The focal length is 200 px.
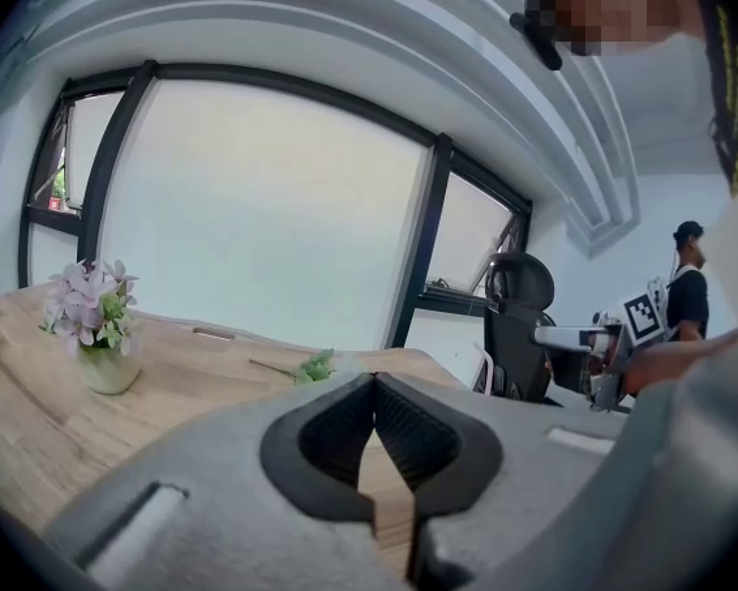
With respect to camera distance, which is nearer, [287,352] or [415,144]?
[287,352]

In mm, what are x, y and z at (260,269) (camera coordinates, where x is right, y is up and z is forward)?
(-475, 109, 794)

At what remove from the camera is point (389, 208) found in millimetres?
918

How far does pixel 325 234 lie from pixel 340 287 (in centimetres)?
26.0

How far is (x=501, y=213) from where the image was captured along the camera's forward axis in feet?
4.159

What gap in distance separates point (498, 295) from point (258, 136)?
1.148m

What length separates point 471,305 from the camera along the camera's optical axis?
1.149 m

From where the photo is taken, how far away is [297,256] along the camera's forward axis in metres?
0.835

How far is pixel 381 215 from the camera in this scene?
914 millimetres

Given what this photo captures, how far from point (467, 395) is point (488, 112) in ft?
3.704

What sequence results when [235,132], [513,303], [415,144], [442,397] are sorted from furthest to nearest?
[415,144], [235,132], [513,303], [442,397]

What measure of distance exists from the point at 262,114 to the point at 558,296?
2010 millimetres

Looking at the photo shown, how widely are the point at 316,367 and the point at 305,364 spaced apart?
2.3 cm

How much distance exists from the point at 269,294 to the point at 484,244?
1.431 meters

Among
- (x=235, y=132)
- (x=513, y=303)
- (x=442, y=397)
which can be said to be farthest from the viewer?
(x=235, y=132)

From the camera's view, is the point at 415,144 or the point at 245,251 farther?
the point at 415,144

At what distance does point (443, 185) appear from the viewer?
88.4 cm

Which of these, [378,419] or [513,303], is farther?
[513,303]

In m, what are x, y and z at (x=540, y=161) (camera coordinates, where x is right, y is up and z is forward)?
(0.993, 0.765, 0.759)

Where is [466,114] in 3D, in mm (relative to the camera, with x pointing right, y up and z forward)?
(434, 811, 619)

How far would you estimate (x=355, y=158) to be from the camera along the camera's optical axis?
80.6 cm

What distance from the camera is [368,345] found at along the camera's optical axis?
1.051 m

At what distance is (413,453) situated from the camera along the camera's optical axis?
7.6 centimetres
